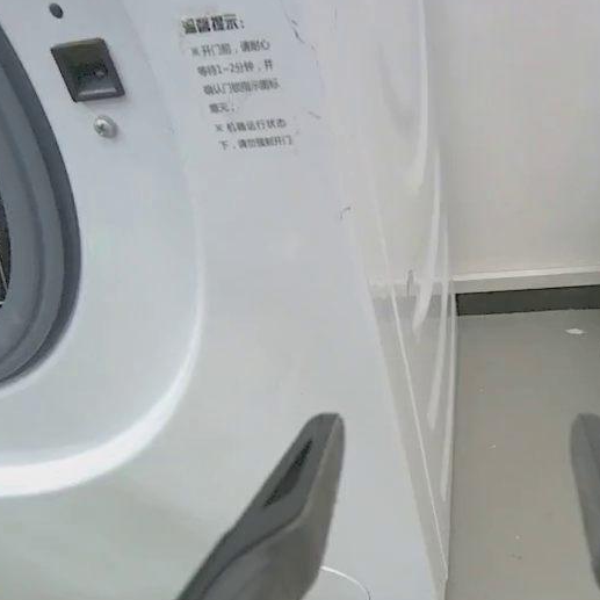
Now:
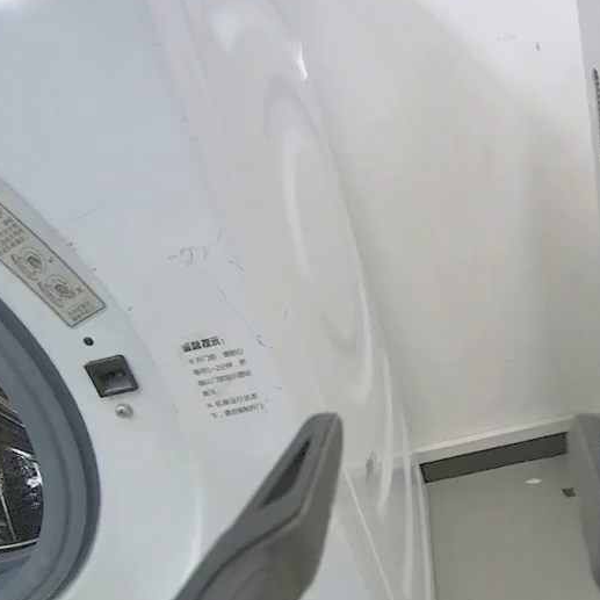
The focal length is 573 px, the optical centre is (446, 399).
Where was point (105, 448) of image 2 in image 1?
[81, 180]
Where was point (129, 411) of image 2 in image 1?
[112, 128]
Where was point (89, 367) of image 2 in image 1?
[58, 52]
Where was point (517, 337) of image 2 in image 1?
[593, 159]
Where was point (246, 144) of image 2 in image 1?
out of view
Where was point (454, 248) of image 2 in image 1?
[541, 29]
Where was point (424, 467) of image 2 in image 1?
[460, 297]
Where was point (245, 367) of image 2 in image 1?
[271, 73]
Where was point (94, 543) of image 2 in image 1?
[75, 308]
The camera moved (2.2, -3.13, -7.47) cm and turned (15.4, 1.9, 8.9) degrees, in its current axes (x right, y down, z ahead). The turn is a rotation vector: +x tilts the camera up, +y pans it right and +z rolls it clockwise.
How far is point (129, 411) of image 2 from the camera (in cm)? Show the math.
Match in image 1: (112, 128)
Lens distortion: small
Without the rotation = (112, 128) rotated by (-15.4, -1.9, -8.9) degrees = (87, 346)
Shift in y = 346 - 411 = -65 px
Pixels from centre = 346 - 399 = -53 px
Depth = (focal length * move down - pixels from centre * move ahead) / shift = (573 * (-3.13) - (-53) * (-7.47)) / (-65) = (-1793.49 - 395.91) / (-65) = -2189.4 / (-65) = 33.7 cm
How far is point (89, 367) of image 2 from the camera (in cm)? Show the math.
Match in image 1: (58, 52)
Lens distortion: too large to triangulate
Depth: about 31.3 cm
